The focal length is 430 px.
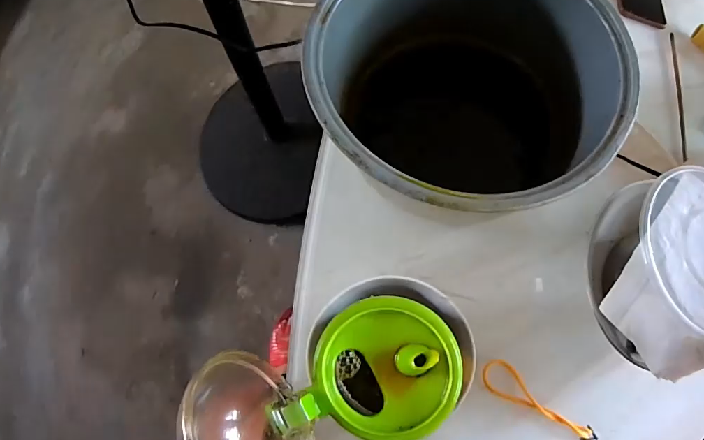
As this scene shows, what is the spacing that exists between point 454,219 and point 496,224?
40 mm

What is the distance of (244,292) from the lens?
84.8cm

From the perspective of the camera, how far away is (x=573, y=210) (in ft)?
1.266

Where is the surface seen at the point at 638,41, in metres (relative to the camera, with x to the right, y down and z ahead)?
(0.353, -0.252, 0.437)

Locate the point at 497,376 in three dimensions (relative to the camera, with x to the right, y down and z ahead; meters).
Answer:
(0.126, 0.139, 0.348)

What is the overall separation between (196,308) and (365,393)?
2.236ft

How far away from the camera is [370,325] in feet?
0.722

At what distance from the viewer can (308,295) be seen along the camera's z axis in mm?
386

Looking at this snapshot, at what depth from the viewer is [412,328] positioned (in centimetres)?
21.6

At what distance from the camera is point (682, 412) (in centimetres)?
32.5

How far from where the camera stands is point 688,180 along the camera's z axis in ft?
0.861

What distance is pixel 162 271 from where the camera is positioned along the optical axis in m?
0.890

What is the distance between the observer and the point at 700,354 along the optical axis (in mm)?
229

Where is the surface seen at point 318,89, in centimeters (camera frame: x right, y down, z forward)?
(-2.4, -8.4, 27.3)
